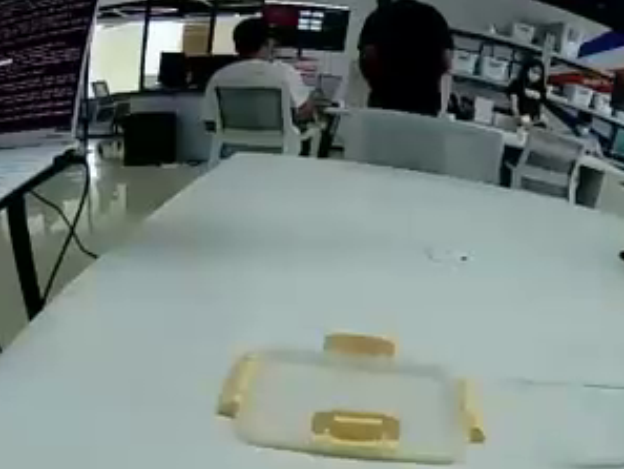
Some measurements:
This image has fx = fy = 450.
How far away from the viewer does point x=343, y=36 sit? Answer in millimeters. 3240 mm
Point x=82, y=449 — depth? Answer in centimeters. 26.1 cm
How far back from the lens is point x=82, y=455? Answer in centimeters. 25.7 cm
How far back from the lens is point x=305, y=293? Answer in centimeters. 49.2 cm
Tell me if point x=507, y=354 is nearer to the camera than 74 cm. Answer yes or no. Yes
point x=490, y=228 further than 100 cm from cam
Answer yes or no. No
